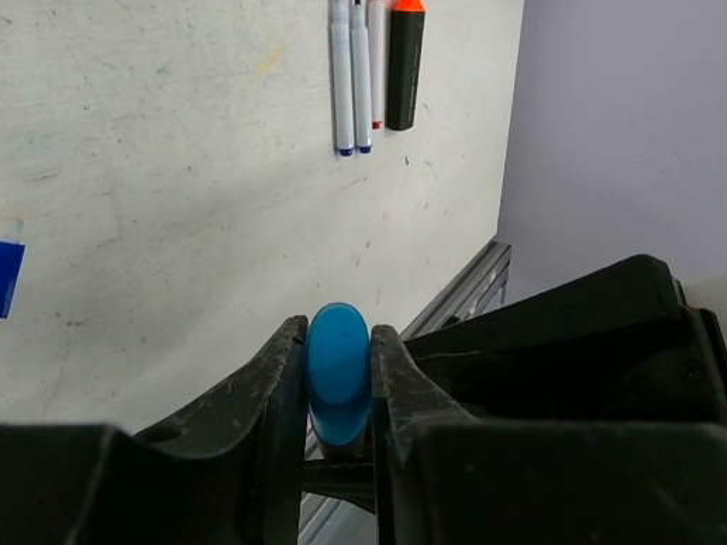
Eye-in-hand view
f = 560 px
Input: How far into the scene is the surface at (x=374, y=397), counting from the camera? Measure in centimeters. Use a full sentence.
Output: The surface at (x=374, y=397) sits 9.2 centimeters from the camera.
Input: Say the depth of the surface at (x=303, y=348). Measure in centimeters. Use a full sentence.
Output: The camera is separated from the surface at (x=303, y=348) by 12.5 centimeters.
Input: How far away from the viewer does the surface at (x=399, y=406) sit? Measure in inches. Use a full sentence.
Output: From the lens, the surface at (x=399, y=406) is about 3.4 inches away.
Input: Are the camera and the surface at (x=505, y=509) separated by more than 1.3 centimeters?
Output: Yes
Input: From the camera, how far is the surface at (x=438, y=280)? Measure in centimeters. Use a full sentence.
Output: Seen from the camera, the surface at (x=438, y=280) lies at a depth of 53.9 centimeters.
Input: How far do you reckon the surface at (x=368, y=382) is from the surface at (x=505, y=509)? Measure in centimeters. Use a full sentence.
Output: The 3D distance between the surface at (x=368, y=382) and the surface at (x=505, y=509) comes to 6.9 centimeters.
